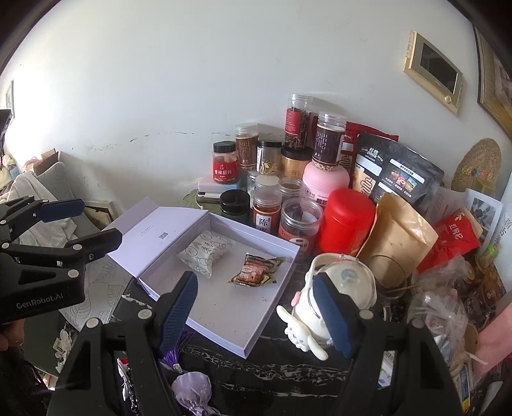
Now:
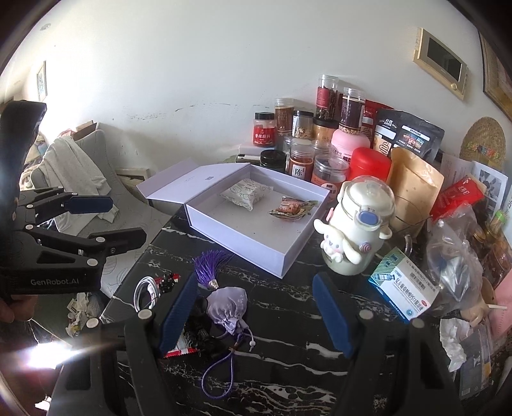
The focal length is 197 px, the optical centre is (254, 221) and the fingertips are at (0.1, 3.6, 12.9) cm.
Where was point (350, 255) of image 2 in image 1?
[316, 352]
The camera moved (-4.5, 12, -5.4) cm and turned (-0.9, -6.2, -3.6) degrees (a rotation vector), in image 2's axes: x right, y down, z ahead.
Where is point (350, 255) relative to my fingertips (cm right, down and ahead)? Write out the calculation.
Match in image 1: (316, 352)
Lens distortion: too large to triangulate
Estimated depth ≈ 24.6 cm
Right of the camera ≈ 13.2 cm
Down from the camera ≈ 4.7 cm
From the fingertips = (right, down, depth) - fingertips = (13.2, 4.7, 24.6) - (0.1, 3.6, 12.9) = (13.1, 1.1, 11.7) cm
Would closing now pinch that exact spot? no
